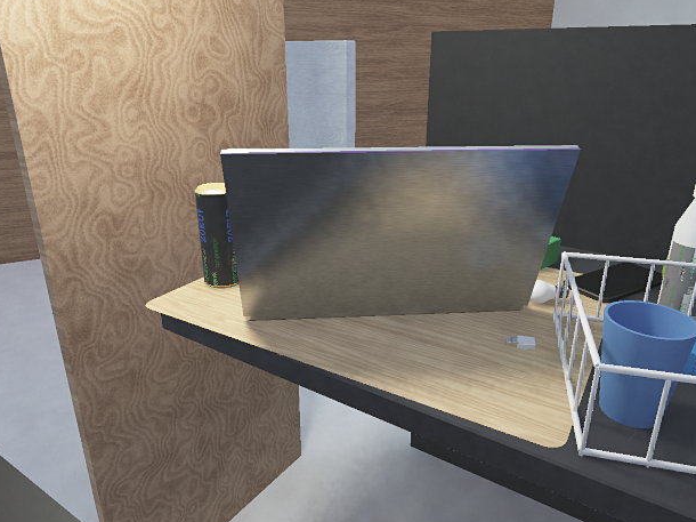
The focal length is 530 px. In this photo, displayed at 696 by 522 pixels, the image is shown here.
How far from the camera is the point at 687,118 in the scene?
89.9 centimetres

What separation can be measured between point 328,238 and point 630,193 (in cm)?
70.3

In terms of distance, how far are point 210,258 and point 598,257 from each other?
0.473 metres

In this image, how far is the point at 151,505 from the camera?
1.035 m

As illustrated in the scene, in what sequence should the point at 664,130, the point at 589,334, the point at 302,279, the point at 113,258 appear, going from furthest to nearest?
the point at 664,130 → the point at 113,258 → the point at 302,279 → the point at 589,334

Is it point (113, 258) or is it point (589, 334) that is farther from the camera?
point (113, 258)

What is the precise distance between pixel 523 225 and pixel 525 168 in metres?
0.071

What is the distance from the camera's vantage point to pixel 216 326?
61.1 centimetres

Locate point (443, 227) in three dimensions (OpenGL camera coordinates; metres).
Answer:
(0.101, 0.035, -0.557)

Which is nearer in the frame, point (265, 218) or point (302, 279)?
point (265, 218)

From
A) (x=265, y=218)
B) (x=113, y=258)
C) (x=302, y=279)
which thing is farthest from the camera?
(x=113, y=258)

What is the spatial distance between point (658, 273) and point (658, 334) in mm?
328

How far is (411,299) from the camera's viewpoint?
622 mm

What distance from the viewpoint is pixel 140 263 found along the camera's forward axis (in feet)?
2.961

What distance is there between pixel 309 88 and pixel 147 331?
1.156 meters

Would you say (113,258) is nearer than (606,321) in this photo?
No

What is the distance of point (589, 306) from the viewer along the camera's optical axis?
658 mm

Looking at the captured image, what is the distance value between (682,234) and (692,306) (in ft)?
0.265

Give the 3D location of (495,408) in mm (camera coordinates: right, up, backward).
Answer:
(131, -130, -467)

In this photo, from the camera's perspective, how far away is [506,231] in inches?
22.31

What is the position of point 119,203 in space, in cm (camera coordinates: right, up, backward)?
(-36.6, 9.1, -84.6)

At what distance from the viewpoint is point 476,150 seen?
1.645 feet

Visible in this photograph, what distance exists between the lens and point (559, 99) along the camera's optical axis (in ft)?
3.295
